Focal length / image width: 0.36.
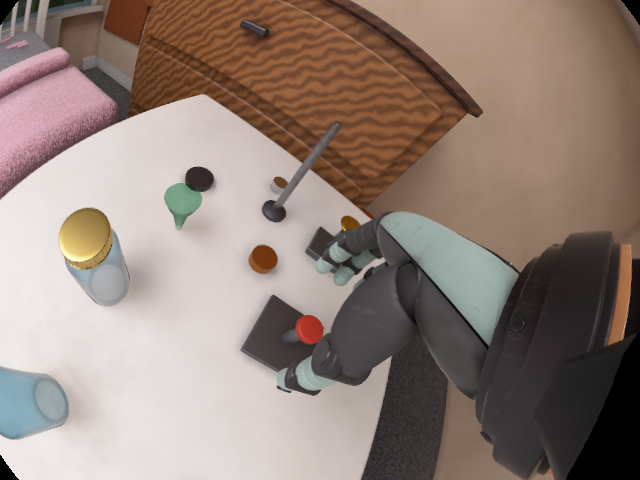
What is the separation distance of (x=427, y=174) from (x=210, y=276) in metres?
1.137

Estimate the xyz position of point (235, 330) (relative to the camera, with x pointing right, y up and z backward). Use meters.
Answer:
(-0.125, -0.134, -0.311)

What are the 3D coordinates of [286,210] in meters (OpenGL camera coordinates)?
(-0.074, 0.065, -0.507)

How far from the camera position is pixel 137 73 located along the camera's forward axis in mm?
624

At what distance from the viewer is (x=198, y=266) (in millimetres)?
329

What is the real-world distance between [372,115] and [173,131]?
0.514 metres

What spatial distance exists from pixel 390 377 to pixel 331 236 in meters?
1.262

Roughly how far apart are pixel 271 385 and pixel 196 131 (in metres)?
0.568

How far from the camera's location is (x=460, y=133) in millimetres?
904

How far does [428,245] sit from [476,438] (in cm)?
198.7

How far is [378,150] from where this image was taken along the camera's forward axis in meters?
0.620

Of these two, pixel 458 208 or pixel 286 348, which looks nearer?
pixel 286 348

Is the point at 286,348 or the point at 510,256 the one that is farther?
the point at 510,256

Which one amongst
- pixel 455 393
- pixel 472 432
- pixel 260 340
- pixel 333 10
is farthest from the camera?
pixel 455 393

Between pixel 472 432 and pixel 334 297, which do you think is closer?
pixel 334 297

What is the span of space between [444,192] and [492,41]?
856mm

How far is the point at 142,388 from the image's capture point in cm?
18.9

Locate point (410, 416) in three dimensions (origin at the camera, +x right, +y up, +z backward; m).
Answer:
(0.616, -1.201, -1.176)

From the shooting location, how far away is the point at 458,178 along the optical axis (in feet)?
3.434

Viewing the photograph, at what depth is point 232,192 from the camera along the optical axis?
0.446 metres

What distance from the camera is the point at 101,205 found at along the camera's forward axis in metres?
0.263

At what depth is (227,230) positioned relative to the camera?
0.395 meters

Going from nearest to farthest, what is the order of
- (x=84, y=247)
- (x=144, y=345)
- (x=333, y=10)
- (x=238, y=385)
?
1. (x=84, y=247)
2. (x=144, y=345)
3. (x=238, y=385)
4. (x=333, y=10)
